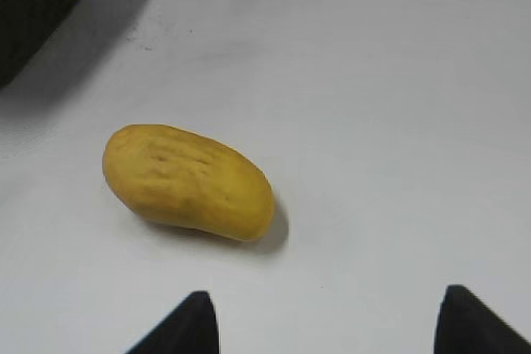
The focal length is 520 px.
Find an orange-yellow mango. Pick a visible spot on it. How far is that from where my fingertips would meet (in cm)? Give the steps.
Where the fingertips would meet: at (329, 333), depth ≈ 12.1 cm
Orange-yellow mango: at (189, 181), depth ≈ 30.8 cm
Ahead = object depth - fingertip depth = 30.8 - 12.1 = 18.7 cm
Right of the fingertips ≈ -8.4 cm
Down from the fingertips ≈ -4.9 cm
Distance = √(ahead² + right² + down²) = √(18.7² + (-8.4)² + (-4.9)²) = 21.1 cm
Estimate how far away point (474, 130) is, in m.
0.38
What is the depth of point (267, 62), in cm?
40.9
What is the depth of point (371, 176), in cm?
36.4
